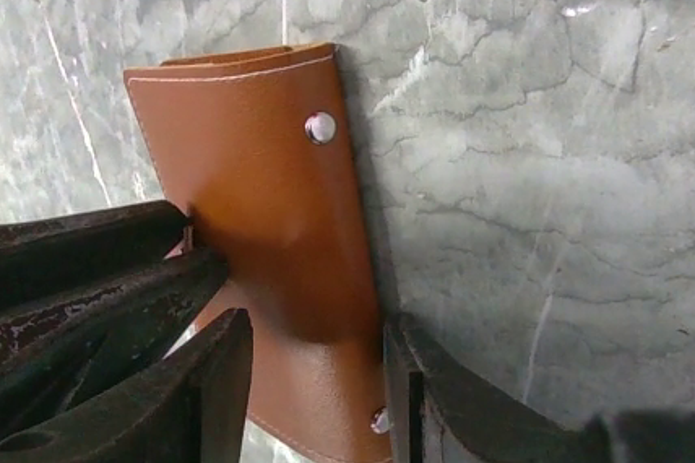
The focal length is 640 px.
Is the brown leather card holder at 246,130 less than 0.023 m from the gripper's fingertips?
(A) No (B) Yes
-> A
